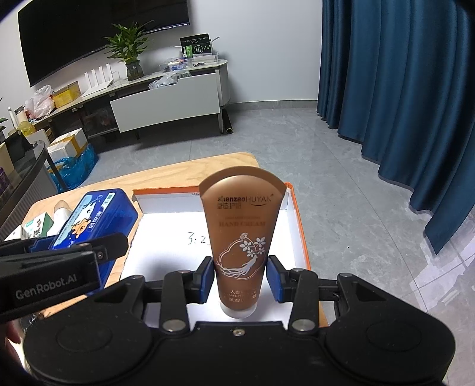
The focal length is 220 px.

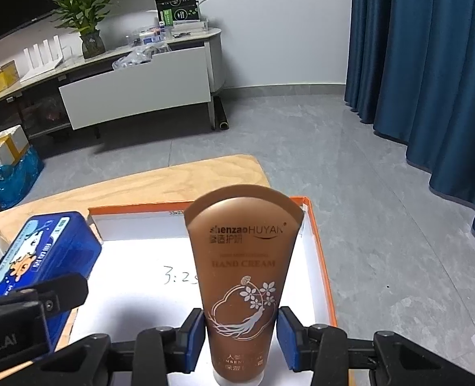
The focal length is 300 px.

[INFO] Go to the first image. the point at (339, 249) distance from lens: 70 cm
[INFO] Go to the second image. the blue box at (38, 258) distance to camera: 13 cm
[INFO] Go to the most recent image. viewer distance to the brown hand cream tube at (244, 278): 12 cm
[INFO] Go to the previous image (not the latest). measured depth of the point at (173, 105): 106 cm
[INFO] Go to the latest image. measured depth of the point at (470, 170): 82 cm
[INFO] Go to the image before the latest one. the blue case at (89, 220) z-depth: 14 cm
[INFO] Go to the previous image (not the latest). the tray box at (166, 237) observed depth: 29 cm
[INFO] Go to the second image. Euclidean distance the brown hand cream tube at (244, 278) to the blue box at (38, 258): 11 cm
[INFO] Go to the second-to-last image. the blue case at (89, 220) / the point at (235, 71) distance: 159 cm
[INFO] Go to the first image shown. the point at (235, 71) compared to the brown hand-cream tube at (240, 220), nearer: the brown hand-cream tube at (240, 220)
